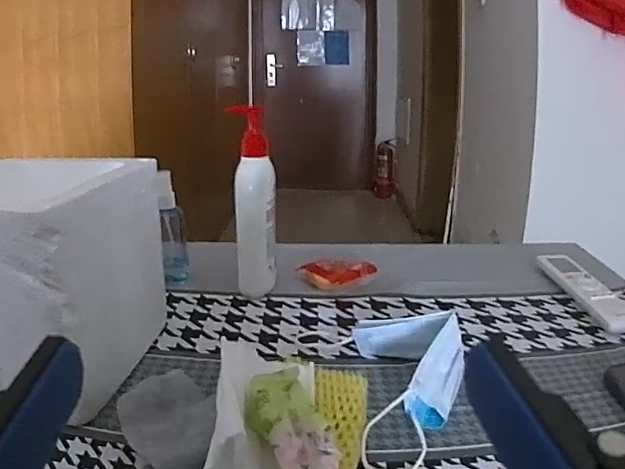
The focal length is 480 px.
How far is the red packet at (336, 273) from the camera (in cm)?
53.3
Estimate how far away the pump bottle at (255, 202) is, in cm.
50.3
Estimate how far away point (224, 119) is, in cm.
295.2
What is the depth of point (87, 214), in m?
0.30
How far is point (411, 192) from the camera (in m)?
3.16
